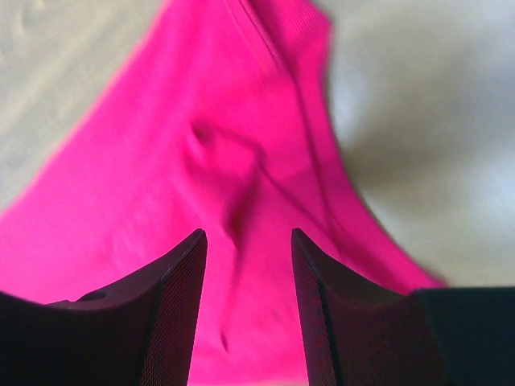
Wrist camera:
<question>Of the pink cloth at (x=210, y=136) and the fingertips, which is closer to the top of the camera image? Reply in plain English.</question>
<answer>The pink cloth at (x=210, y=136) is nearer the top of the camera image than the fingertips.</answer>
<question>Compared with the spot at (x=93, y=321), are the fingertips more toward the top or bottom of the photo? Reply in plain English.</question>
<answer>The fingertips are closer to the top edge than the spot at (x=93, y=321).</answer>
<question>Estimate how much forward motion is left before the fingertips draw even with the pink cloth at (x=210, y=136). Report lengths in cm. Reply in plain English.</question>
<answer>The approach depth from the fingertips to the pink cloth at (x=210, y=136) is about 6.8 cm.</answer>
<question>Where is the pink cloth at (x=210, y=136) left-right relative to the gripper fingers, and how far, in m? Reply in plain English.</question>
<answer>Compared with the fingertips, the pink cloth at (x=210, y=136) sits off to the side by 0.024 m left.</answer>
